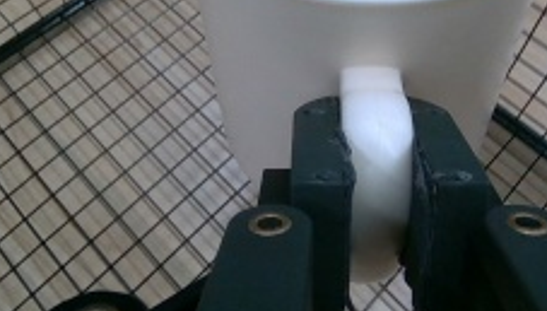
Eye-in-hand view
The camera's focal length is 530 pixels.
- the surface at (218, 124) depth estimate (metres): 0.224
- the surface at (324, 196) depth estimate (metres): 0.074
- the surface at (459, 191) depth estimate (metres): 0.071
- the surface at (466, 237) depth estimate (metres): 0.073
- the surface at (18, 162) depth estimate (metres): 0.227
